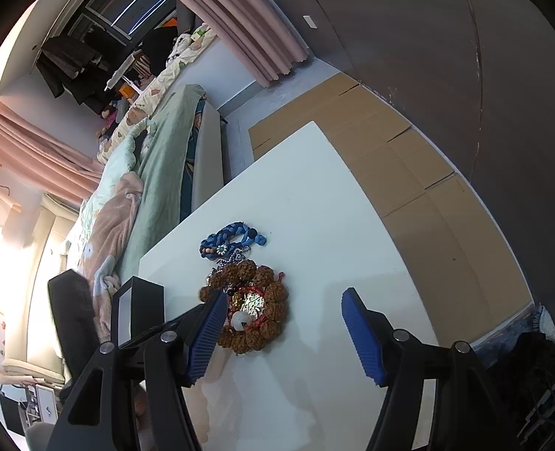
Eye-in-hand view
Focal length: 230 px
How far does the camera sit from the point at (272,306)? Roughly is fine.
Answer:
around 19 cm
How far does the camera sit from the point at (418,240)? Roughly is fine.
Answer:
around 54 cm
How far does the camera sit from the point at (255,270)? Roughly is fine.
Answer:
around 22 cm
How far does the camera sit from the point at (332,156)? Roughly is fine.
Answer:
around 24 cm
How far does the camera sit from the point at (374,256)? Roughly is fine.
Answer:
around 17 cm
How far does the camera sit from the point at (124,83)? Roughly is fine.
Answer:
around 129 cm
